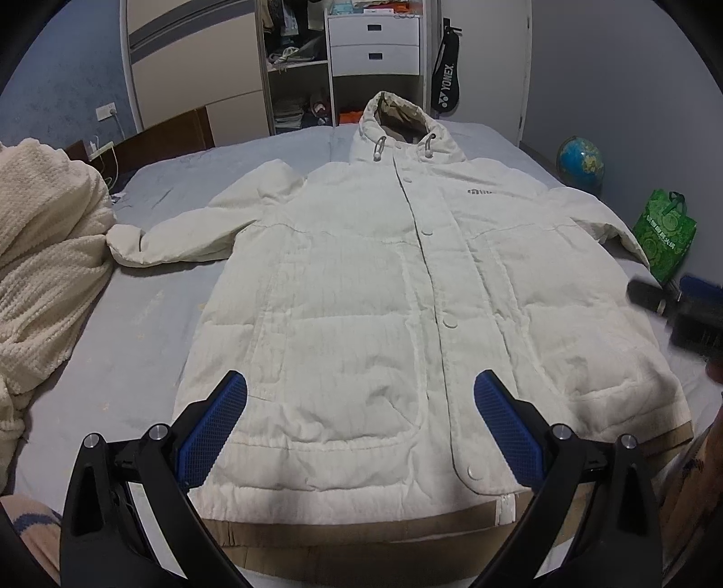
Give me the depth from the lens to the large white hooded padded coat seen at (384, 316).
Somewhere near 0.26 m.
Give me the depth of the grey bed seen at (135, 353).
Somewhere near 0.26 m.
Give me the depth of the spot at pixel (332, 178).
Somewhere near 0.45 m.
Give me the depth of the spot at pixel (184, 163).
Somewhere near 0.81 m.
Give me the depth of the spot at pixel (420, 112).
Somewhere near 0.51 m.
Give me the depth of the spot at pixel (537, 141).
Somewhere near 1.65 m.
